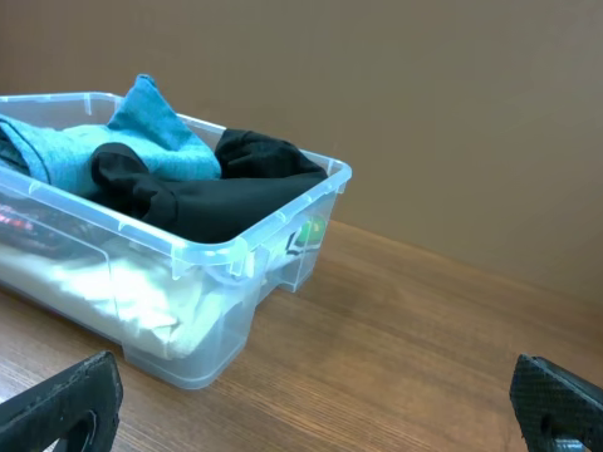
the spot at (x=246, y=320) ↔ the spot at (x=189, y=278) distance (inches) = 3.4
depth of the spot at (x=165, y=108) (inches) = 20.2
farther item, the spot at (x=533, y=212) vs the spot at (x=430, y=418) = spot at (x=533, y=212)
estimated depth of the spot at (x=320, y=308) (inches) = 17.2
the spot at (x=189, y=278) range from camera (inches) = 11.2
